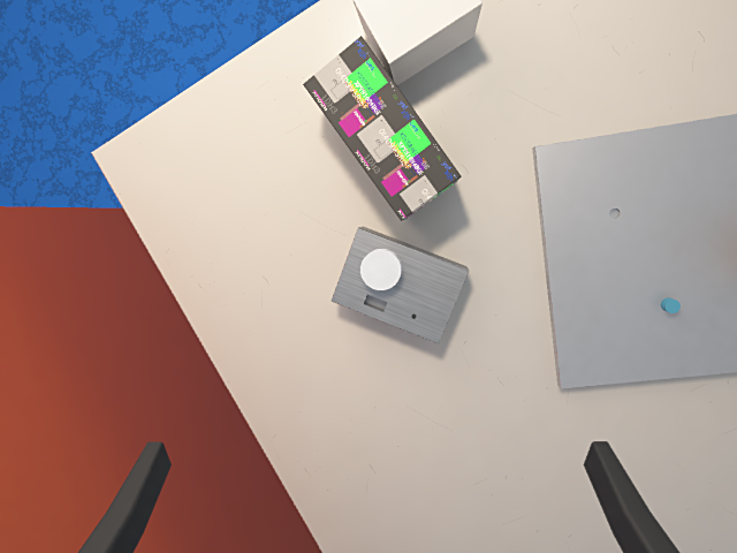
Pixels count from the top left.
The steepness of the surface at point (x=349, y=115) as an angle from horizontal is 0°.
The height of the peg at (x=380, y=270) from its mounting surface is 1.3 centimetres.
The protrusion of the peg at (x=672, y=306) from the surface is 0.8 centimetres.
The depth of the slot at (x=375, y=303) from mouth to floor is 0.9 centimetres.
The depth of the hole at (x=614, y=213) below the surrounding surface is 0.4 centimetres.
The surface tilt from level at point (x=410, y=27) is 0°.
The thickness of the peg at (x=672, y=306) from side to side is 1.1 centimetres.
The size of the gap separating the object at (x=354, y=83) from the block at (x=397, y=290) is 1.8 centimetres.
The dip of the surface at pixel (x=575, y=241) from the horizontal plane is 0°.
